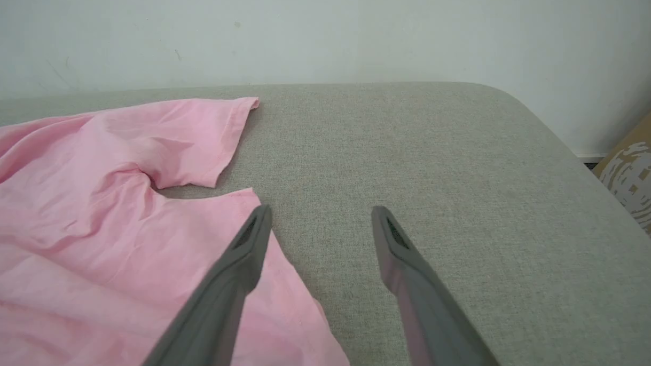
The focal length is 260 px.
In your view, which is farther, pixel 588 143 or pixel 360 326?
pixel 588 143

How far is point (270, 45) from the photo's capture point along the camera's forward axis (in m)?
0.49

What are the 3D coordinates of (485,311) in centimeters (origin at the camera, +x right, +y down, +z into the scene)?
(10.5, 8.4, 16.5)

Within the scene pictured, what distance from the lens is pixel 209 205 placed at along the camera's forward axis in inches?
8.88

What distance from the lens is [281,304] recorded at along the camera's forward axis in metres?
0.16

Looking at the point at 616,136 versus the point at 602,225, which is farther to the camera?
the point at 616,136

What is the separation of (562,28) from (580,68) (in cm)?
11.7

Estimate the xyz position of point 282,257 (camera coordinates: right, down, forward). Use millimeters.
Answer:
(-31, 54, 186)

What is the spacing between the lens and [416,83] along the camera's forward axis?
1.341 ft

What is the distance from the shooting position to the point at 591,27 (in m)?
0.51

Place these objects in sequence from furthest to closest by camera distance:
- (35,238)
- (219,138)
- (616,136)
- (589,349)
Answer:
(616,136), (219,138), (35,238), (589,349)

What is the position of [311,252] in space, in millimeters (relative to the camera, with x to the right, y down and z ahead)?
(-11, 52, 193)

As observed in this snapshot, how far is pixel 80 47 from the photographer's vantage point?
0.46 meters

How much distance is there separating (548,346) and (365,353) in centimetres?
11.5

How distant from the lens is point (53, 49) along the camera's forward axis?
45.5cm

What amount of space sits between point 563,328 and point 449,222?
0.10 meters

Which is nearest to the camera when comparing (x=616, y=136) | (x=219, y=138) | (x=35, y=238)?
(x=35, y=238)

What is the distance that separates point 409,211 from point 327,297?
0.10 m

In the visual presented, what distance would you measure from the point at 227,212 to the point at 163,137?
12.0 centimetres

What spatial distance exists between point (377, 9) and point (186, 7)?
1.042 ft

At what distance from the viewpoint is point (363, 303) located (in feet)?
0.55

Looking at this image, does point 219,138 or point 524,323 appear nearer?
point 524,323

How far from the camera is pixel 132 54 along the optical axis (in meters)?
0.48
